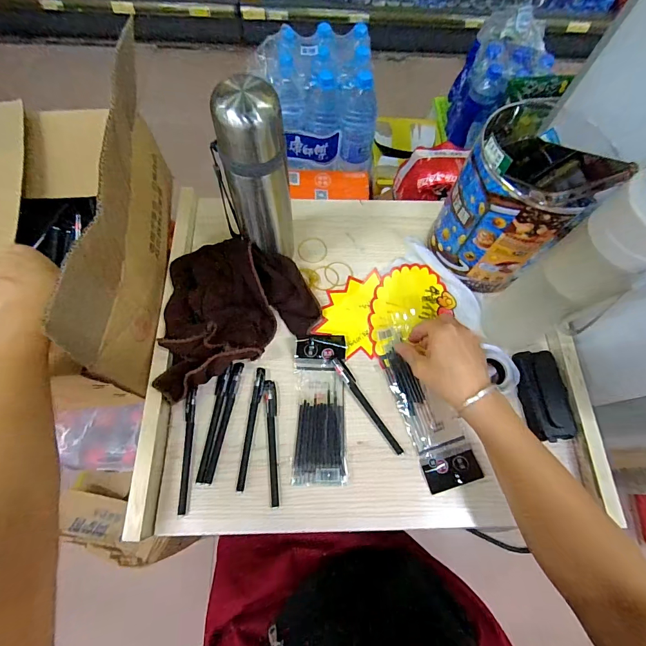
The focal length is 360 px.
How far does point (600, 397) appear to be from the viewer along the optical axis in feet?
1.512

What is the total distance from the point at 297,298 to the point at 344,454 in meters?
0.203

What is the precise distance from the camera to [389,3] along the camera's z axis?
4.730 ft

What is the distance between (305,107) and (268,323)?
2.049ft

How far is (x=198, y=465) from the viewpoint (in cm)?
41.2

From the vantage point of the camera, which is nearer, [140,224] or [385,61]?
[140,224]

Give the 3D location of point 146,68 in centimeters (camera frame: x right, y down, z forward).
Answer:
(-75.8, -109.6, 154.6)

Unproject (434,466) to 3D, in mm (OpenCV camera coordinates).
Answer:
(129, 167, 418)

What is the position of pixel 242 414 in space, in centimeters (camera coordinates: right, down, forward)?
(-9.7, 11.0, 43.2)

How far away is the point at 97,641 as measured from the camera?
616 mm

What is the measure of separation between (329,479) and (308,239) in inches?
12.71

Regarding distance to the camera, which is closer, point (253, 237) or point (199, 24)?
point (253, 237)

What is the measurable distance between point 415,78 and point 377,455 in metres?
1.715

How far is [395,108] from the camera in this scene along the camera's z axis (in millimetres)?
1668

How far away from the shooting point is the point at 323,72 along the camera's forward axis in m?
0.766

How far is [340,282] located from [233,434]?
9.48 inches

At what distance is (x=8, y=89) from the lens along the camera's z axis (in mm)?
1546

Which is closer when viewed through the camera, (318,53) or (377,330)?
(377,330)

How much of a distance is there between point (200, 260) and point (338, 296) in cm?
18.4

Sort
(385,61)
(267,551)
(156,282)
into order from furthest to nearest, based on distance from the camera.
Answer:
(385,61) > (267,551) > (156,282)

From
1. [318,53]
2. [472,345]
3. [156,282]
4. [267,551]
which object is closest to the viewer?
[472,345]

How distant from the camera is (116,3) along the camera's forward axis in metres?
1.406

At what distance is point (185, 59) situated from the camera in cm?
157.0
